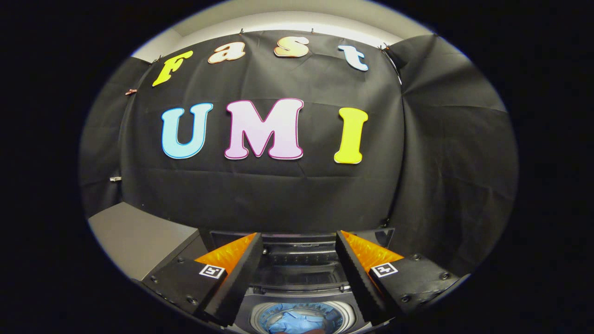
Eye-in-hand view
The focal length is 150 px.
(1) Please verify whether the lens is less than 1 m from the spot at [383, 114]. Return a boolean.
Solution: true
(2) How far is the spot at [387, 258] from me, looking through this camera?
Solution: about 0.075 m
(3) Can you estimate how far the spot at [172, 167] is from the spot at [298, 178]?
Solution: about 0.642 m
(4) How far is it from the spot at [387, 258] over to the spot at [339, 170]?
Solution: about 0.620 m
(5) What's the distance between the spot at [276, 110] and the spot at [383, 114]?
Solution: about 0.553 m
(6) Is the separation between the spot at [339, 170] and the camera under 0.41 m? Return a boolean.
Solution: false
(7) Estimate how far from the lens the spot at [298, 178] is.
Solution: about 0.657 m
